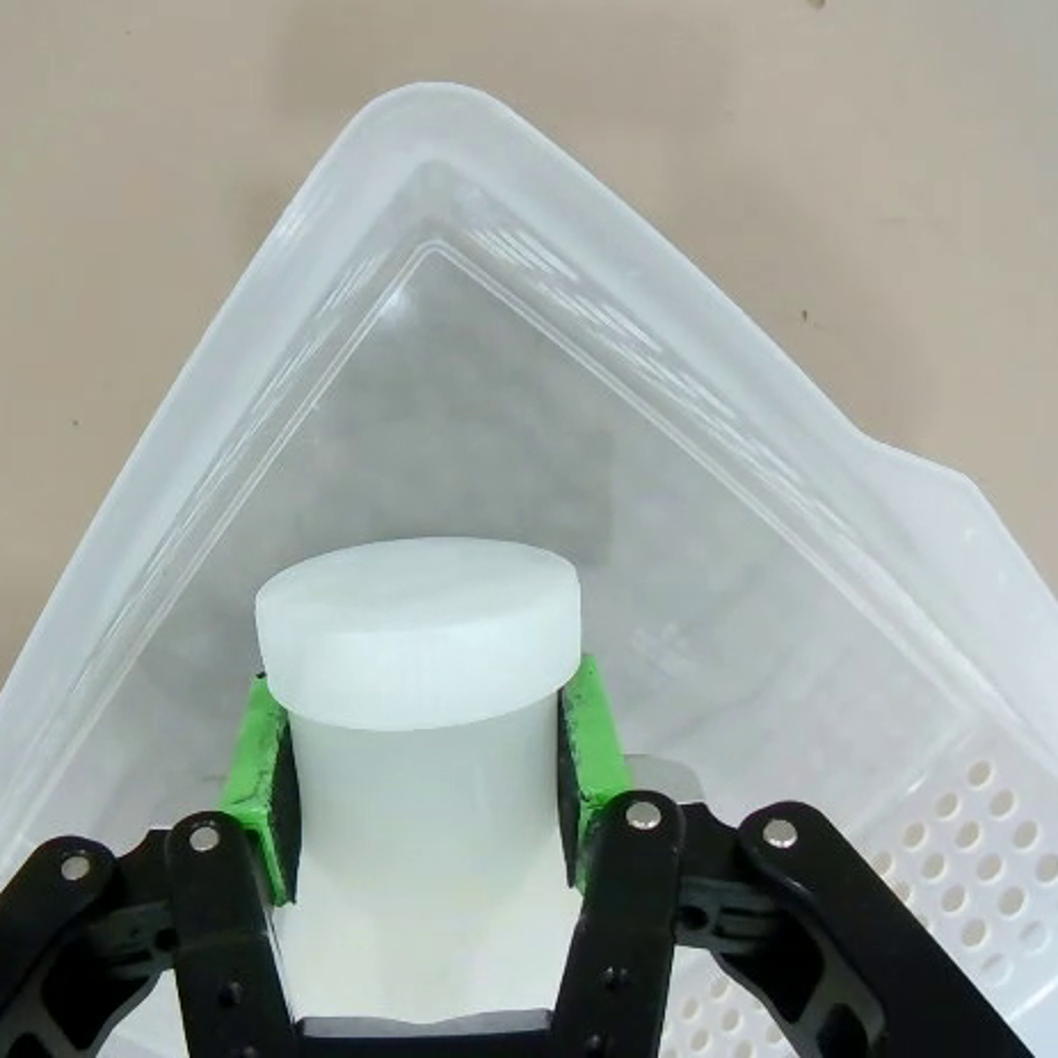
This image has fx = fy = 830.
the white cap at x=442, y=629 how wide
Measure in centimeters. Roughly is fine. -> About 5 centimeters.
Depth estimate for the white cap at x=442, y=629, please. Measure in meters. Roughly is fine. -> I'd say 0.11 meters.
